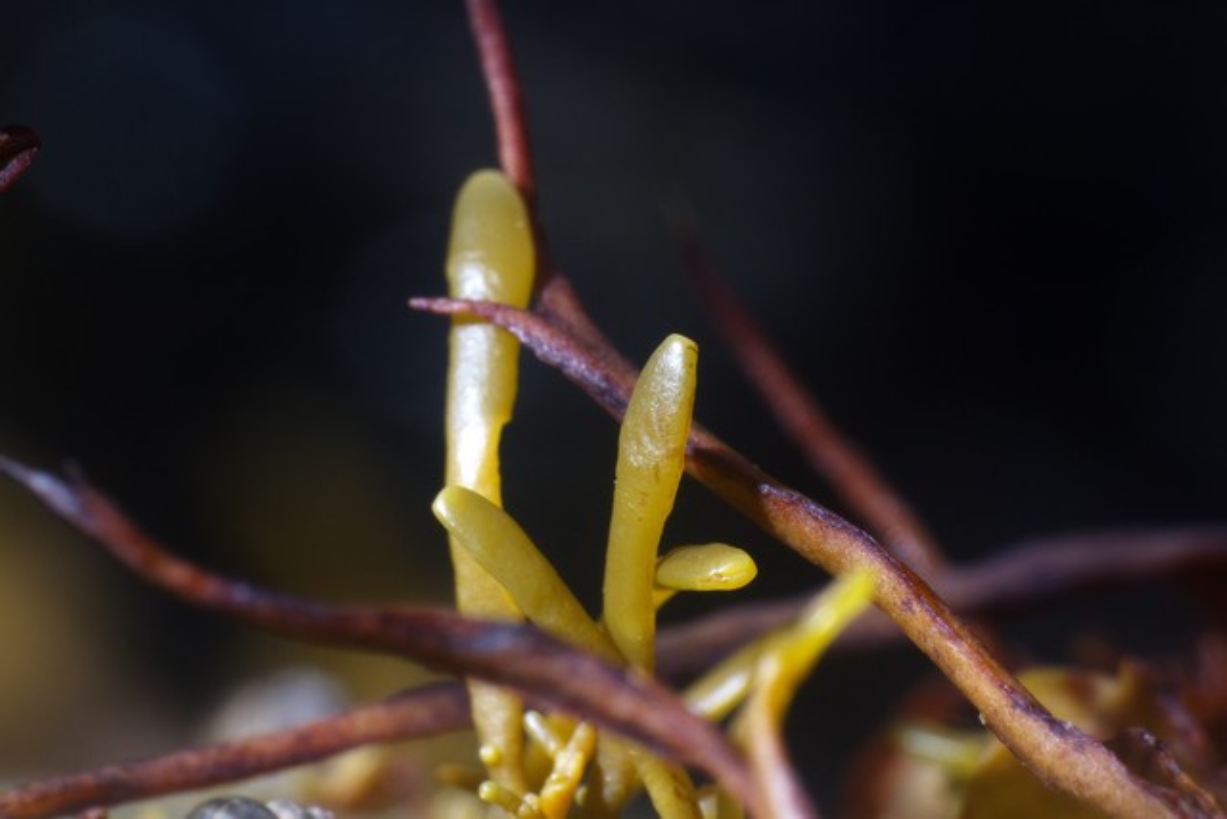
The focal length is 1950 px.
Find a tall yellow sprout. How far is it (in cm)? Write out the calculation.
Pixel: (484, 413)
Endpoints: (484, 171), (501, 781)
Span in the image = √((501 - 484)² + (781 - 171)²) = 610 px
Physical span ≈ 1.9 cm
Depth = focal length × physical span / span in the image = 1950 × 1.9 / 610 = 6.1 cm
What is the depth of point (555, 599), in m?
0.057
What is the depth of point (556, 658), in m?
0.047
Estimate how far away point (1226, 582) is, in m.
0.087
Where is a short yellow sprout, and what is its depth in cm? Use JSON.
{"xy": [518, 568], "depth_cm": 5.6}
